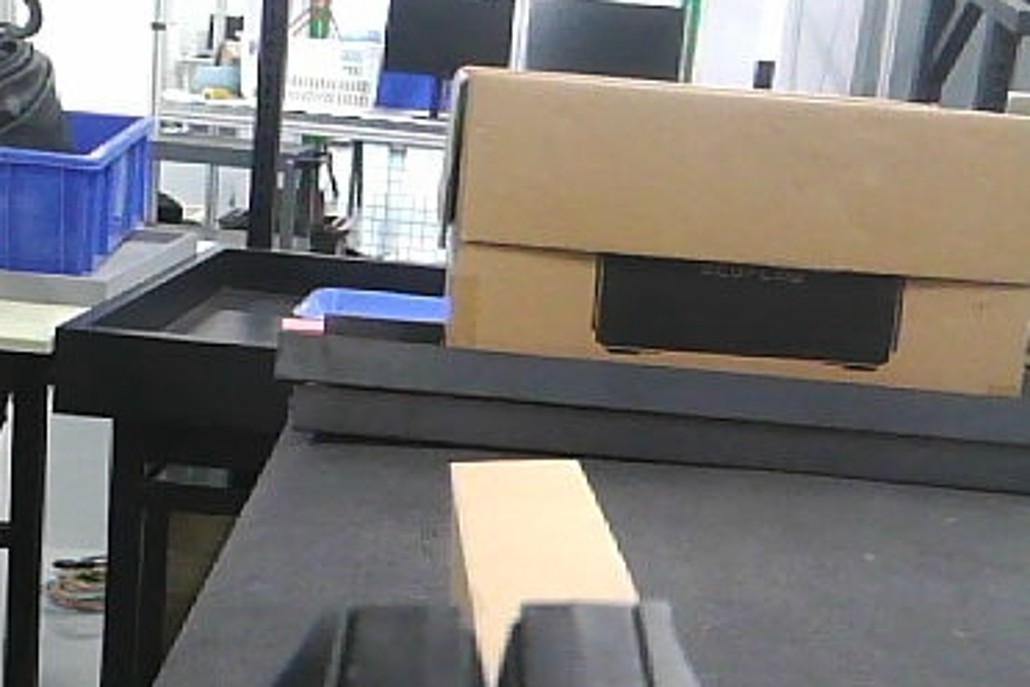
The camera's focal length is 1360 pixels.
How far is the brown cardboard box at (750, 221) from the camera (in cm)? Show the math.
True size ≈ 22.6 cm
Edge pixels: (737, 371), (762, 92)
Size in the image = √((762 - 737)² + (371 - 92)²) = 280 px
Depth = focal length × true size / size in the image = 1360 × 22.6 / 280 = 109.8 cm
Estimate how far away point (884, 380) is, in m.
1.118
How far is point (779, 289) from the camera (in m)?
1.100
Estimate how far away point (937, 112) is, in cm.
105.8
